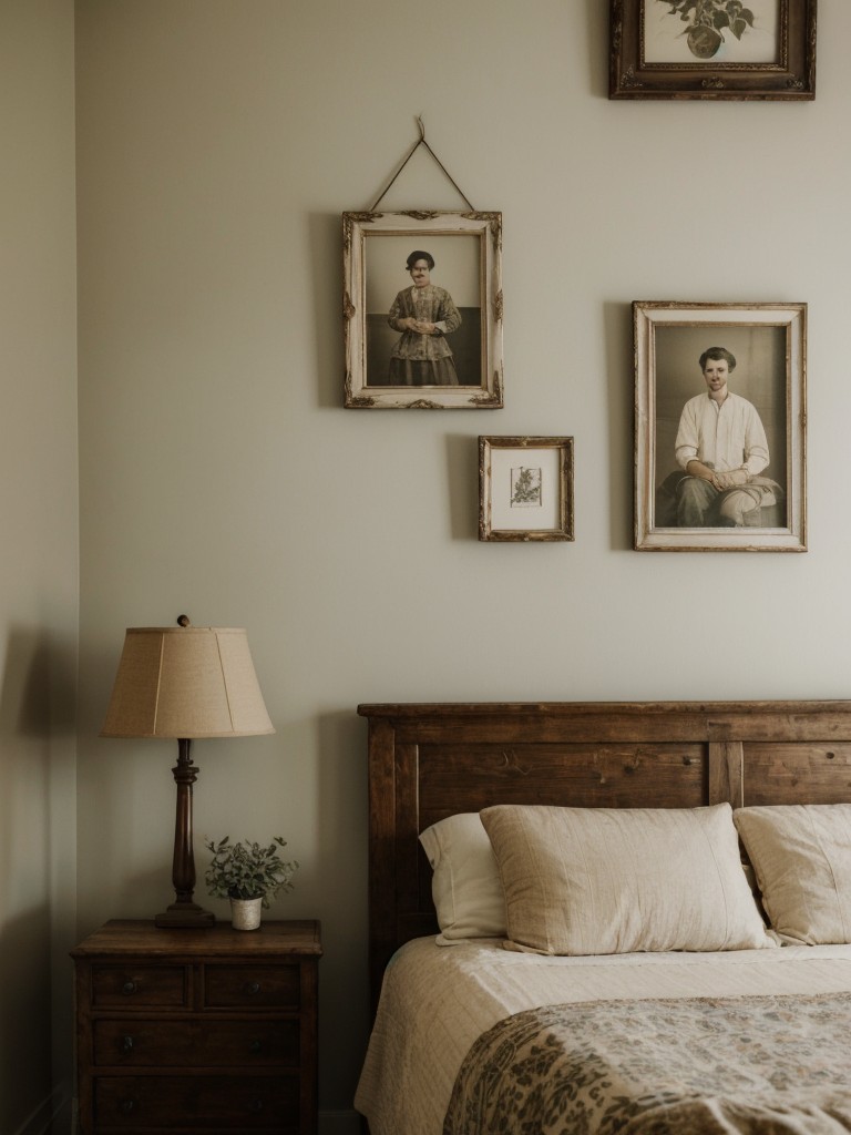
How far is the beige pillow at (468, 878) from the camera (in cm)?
254.3
